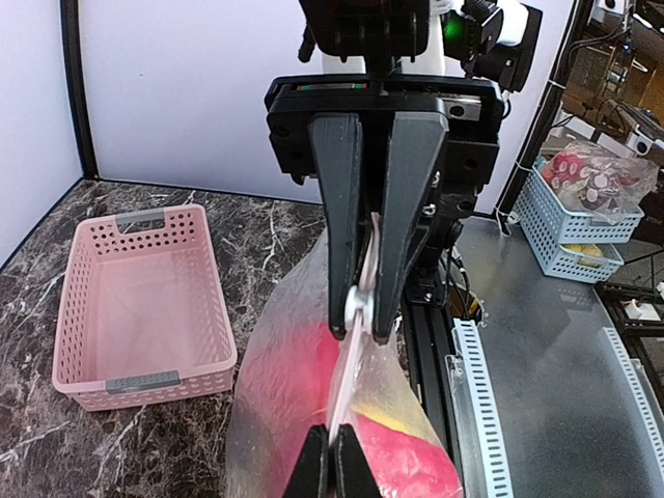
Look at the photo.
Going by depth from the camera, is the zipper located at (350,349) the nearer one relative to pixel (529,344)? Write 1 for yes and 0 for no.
1
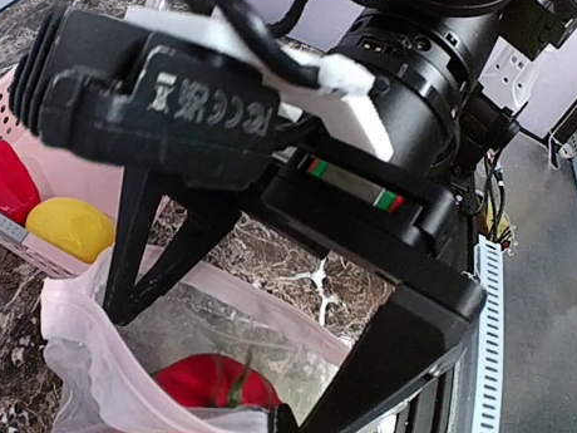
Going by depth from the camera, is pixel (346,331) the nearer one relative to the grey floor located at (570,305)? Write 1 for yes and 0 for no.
1
